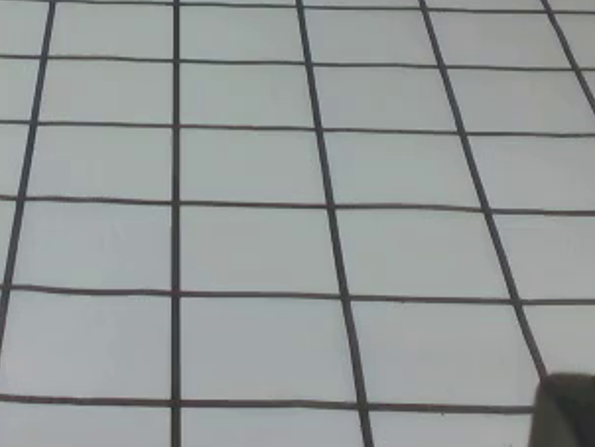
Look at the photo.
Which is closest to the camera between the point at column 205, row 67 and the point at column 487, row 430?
The point at column 487, row 430
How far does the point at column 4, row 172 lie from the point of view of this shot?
36.6 centimetres
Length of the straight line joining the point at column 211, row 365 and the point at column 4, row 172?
10.1 centimetres
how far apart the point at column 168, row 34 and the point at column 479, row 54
11.3 centimetres
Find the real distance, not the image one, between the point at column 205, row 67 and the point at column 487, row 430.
17.1 centimetres
